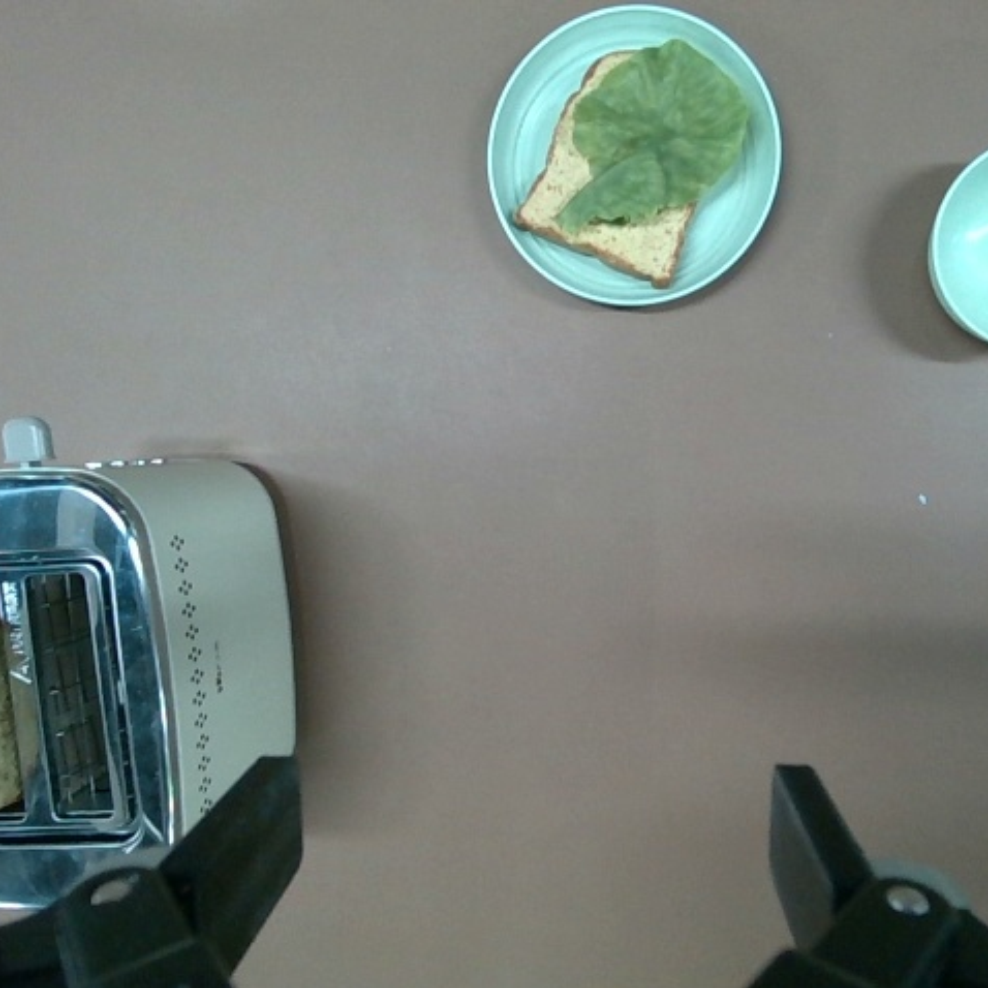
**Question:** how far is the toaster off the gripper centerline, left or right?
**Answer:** Left: 9.4in

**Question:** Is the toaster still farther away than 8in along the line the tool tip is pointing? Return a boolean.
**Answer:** True

